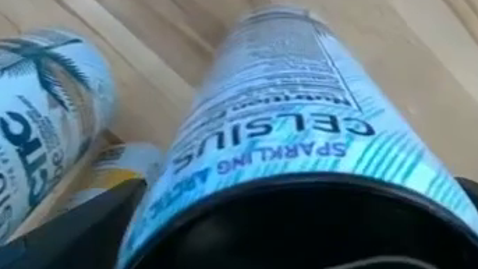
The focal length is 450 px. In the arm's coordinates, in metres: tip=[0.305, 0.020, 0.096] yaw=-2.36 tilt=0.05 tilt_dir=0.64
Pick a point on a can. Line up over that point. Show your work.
Can: at (300, 218)
Where the gripper would land: (302, 194)
Error right in the image: about -0.003 m
Error up in the image: about 0.023 m (measured parallel to the ground, though from here the point appears below the landing spot)
Image right, in the arm's axes = (cos(yaw), sin(yaw)) = (cos(-2.36), sin(-2.36)) = (-0.710, -0.704)
Image up, in the arm's axes = (-sin(yaw), cos(yaw)) = (0.704, -0.710)
Move = error right * image right + error up * image up = -0.003 * (-0.710, -0.704) + 0.023 * (0.704, -0.710) = (0.018, -0.014) m
Goal = tip + move = (0.305, 0.020) + (0.018, -0.014) = (0.323, 0.006) m
Length of the move = sqrt(0.018^2 + (-0.014)^2) = 0.023 m
Lined up to begin with (within 0.02 m)? 0.023 >= 0.02, so no
